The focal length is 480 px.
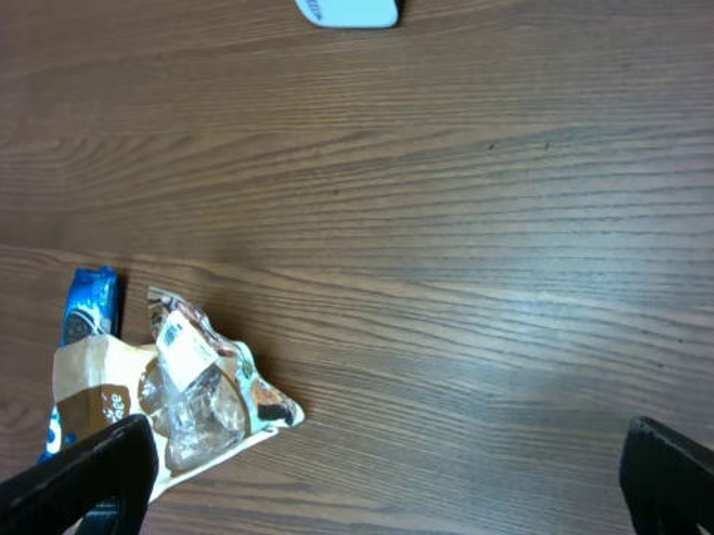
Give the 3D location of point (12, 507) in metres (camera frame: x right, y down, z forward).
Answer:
(-0.043, 0.030, 0.063)

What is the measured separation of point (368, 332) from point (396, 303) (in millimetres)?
31

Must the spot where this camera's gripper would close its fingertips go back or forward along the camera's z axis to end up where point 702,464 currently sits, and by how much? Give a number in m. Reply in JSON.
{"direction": "back", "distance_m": 0.026}

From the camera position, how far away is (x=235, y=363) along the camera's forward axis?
37.4 centimetres

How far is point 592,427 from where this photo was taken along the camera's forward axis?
0.984 ft

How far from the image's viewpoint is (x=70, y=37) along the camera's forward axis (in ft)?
1.87

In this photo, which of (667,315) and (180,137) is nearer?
(667,315)

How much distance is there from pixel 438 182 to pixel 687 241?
0.17m

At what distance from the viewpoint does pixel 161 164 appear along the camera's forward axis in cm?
48.2

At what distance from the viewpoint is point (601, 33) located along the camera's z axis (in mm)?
332

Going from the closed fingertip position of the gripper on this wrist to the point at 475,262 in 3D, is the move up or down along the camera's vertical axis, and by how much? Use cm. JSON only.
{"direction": "up", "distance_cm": 3.8}

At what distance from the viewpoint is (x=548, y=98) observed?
341 millimetres

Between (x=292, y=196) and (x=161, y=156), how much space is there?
6.32 inches

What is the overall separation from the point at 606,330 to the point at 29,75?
0.68 m

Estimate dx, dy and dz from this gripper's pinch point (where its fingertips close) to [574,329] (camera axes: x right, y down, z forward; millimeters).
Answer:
(140, 7, 217)

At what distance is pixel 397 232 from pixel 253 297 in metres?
0.14

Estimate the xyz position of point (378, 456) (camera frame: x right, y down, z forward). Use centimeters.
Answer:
(1.6, 13.9, 35.4)

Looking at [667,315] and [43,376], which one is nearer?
[667,315]

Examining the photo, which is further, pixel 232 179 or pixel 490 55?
pixel 232 179

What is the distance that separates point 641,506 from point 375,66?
0.38 meters

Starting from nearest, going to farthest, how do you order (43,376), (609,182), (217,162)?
(609,182) < (217,162) < (43,376)

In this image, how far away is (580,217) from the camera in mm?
320

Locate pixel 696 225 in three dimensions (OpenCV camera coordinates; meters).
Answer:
(0.216, -0.027, 0.291)

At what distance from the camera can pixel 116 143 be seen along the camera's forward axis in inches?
20.14

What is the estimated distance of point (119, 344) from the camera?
405 millimetres

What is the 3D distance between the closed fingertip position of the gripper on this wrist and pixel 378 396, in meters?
0.27

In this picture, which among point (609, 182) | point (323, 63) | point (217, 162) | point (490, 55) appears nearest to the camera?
point (609, 182)
